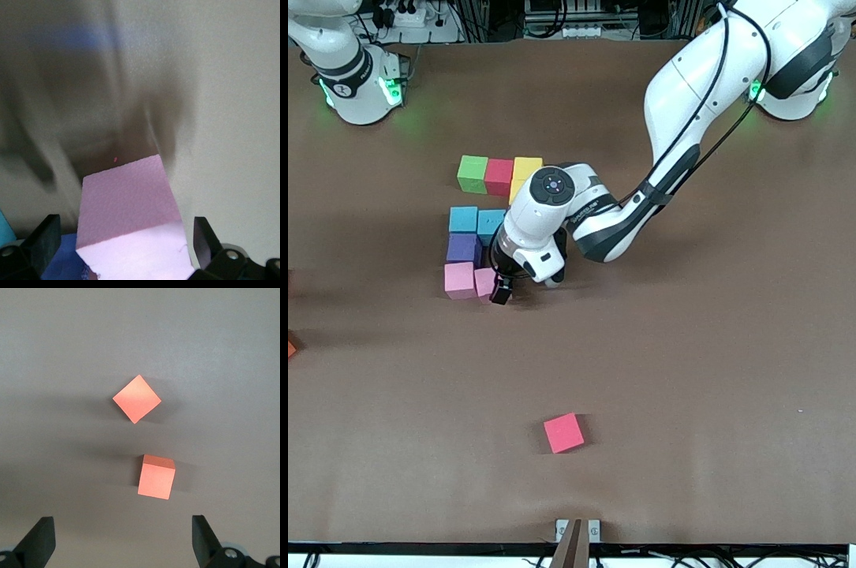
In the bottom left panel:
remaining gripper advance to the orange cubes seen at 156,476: 25.9 cm
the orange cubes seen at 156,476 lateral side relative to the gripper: Right
